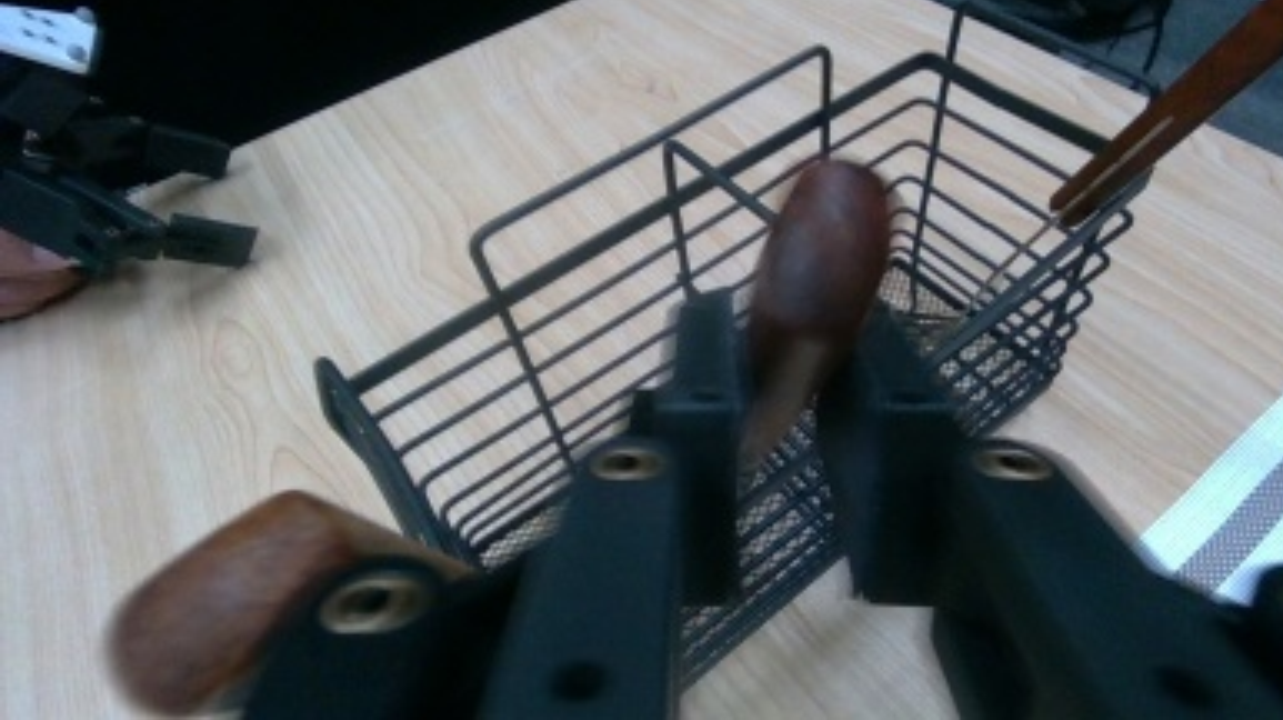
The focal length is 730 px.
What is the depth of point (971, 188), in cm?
37.4
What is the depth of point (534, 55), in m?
0.50
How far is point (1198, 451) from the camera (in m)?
0.27
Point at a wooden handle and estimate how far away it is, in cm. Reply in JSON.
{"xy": [1151, 138], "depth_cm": 15.6}
